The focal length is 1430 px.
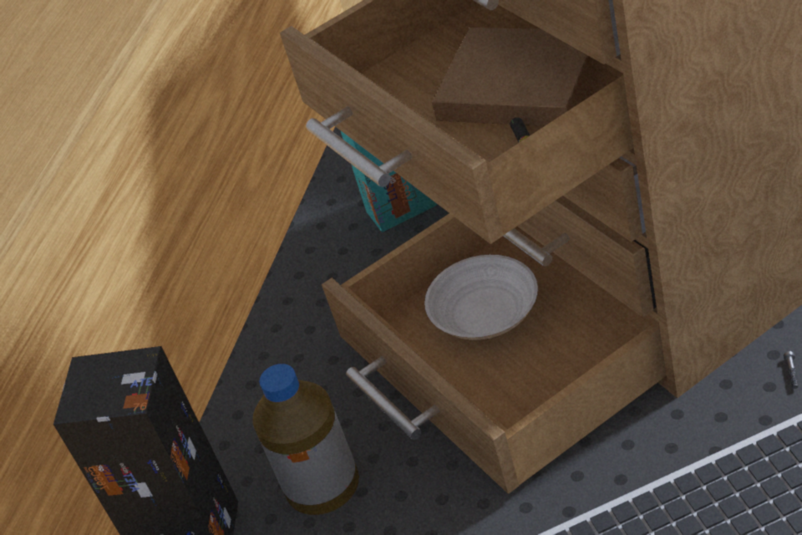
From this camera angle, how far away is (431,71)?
1.197 meters

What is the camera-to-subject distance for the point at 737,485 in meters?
1.145

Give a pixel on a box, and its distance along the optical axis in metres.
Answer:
[143,445], 1.108 metres

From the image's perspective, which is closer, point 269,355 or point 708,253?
point 708,253

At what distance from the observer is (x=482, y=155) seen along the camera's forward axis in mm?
1102

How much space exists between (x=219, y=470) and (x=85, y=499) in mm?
390

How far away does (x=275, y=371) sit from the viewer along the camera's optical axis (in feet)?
3.849

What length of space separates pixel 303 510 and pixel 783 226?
47.7cm

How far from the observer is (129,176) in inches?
63.92

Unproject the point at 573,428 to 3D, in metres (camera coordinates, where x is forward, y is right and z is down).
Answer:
(1.207, 0.146, 0.136)

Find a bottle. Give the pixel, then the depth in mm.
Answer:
(304, 442), 1175 mm

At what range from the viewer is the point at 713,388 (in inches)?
48.92

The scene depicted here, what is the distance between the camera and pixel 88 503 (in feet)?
5.144

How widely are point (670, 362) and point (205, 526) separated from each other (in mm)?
414

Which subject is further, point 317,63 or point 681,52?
point 317,63

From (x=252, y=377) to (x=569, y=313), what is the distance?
12.21 inches

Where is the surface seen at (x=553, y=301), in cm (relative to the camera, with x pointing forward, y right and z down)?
(134.1, 14.3, 3.2)

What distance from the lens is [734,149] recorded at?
111.8cm

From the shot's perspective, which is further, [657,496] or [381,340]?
[381,340]
